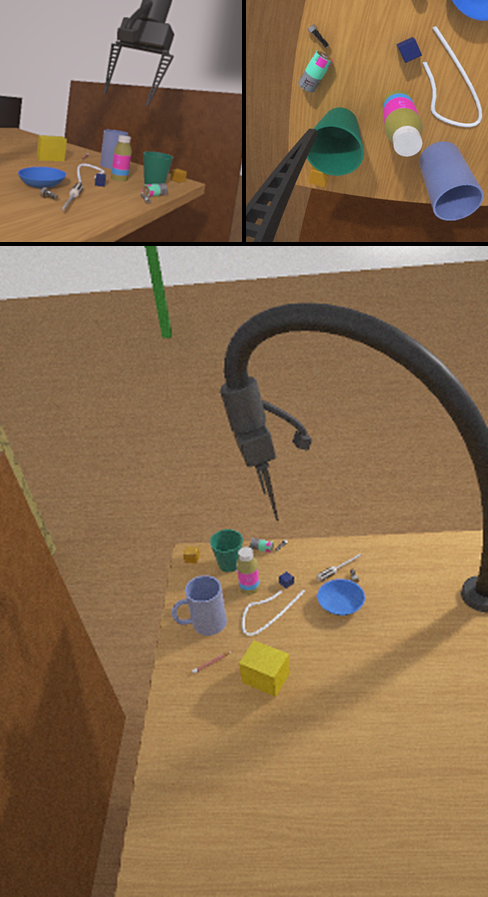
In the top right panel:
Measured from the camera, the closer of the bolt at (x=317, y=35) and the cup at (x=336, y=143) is the bolt.
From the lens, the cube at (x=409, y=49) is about 0.282 m away.
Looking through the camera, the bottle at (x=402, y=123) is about 0.252 m away.
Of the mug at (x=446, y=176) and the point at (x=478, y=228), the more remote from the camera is the point at (x=478, y=228).
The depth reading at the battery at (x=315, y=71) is 0.295 m.
